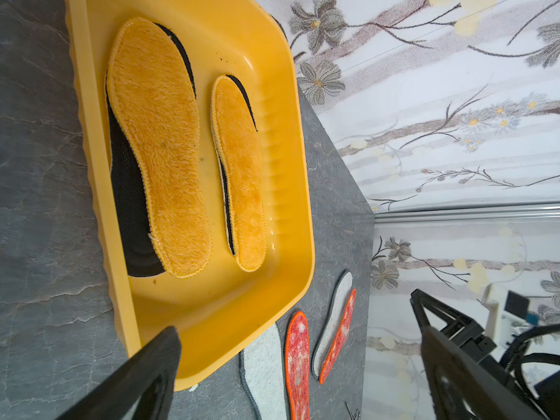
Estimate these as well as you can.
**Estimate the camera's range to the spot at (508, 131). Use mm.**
505

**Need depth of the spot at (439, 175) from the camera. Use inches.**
26.9

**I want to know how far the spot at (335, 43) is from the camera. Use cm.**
43.2

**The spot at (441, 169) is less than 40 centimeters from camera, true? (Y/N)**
N

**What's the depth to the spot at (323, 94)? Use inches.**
20.7

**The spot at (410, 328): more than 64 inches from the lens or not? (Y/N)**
N

